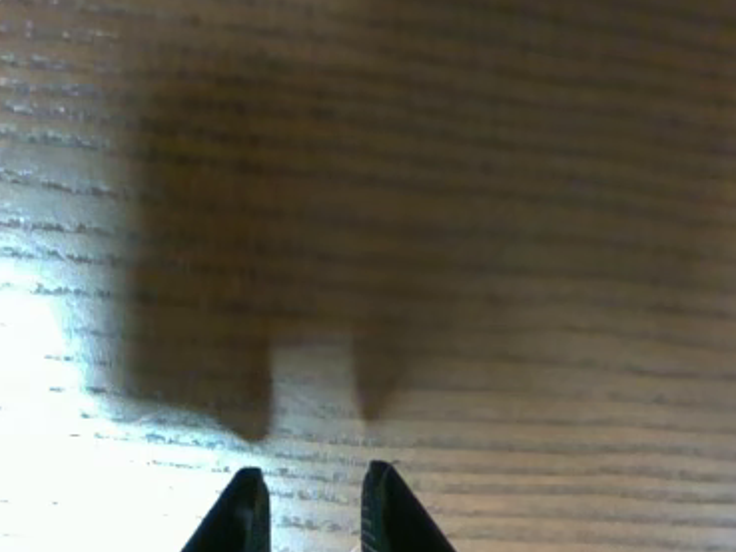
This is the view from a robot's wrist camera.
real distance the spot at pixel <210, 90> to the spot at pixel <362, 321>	0.043m
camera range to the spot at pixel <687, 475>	0.128m
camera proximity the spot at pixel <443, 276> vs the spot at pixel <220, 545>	the spot at pixel <220, 545>
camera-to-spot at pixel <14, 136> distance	0.087m
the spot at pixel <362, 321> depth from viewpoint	0.105m
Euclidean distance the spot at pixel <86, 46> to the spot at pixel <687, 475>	0.128m
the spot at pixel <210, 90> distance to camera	0.091m
